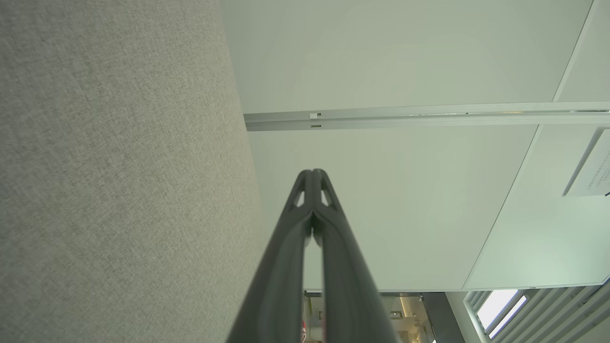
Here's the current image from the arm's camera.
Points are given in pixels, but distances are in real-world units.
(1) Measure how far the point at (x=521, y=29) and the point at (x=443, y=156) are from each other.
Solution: Roughly 407 mm
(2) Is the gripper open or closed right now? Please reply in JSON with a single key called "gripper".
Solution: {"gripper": "closed"}
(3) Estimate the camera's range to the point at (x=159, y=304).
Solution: Roughly 195 mm
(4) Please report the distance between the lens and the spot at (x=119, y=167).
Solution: Roughly 161 mm
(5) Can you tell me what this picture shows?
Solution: A dark gripper with its tips together points into an indoor space, with a grey, fabric-like surface on one side and large pale panels on the other.
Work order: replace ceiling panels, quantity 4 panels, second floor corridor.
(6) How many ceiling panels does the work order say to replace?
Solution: The work order says to replace 4 panels.
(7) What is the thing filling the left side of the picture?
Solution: A grey, fabric-like textured surface
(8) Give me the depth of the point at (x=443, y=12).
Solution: Roughly 588 mm
